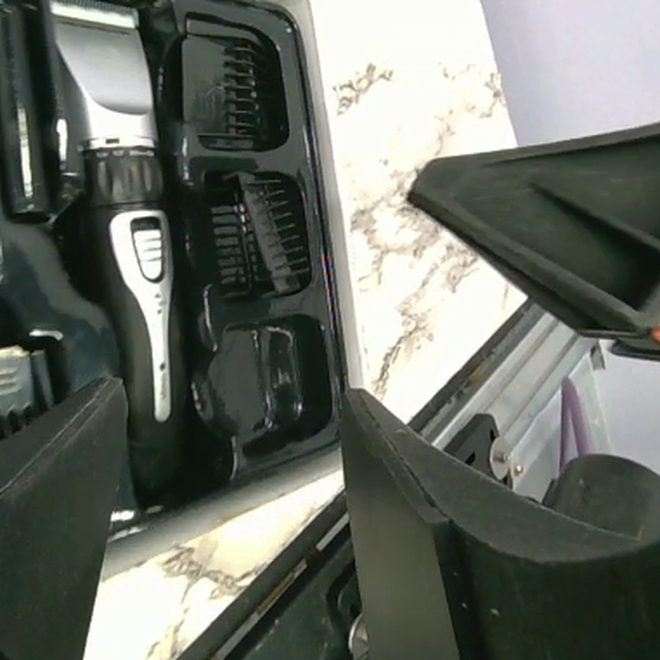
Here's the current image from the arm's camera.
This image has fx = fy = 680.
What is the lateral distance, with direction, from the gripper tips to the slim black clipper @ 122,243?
Should be 0.040 m left.
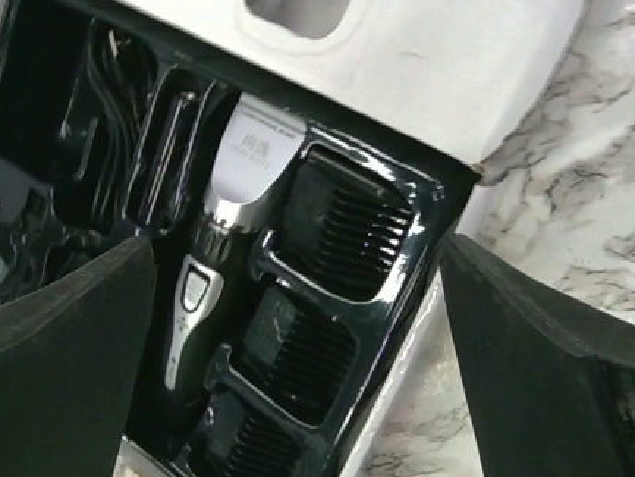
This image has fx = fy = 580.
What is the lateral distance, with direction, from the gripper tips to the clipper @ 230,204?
Should be 0.033 m left.
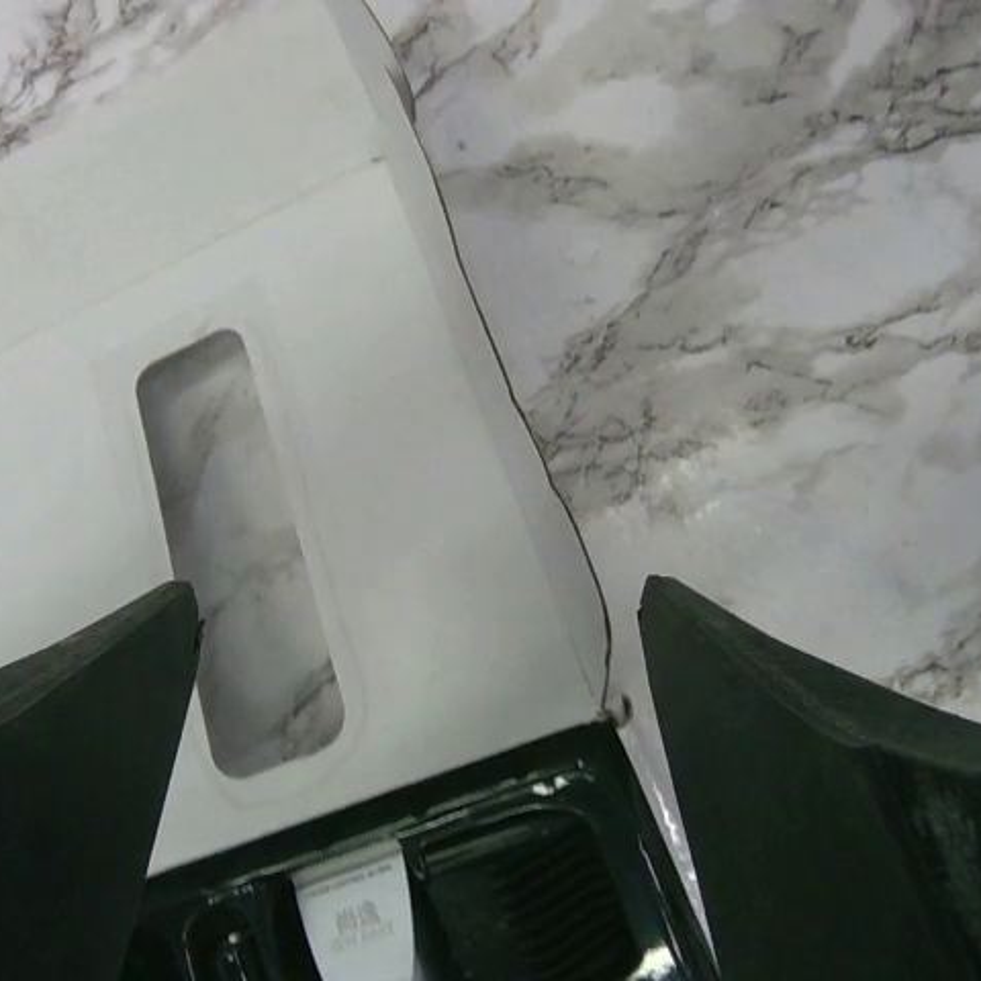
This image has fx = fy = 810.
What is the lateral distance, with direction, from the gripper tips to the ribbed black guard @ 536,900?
Should be 0.030 m right.
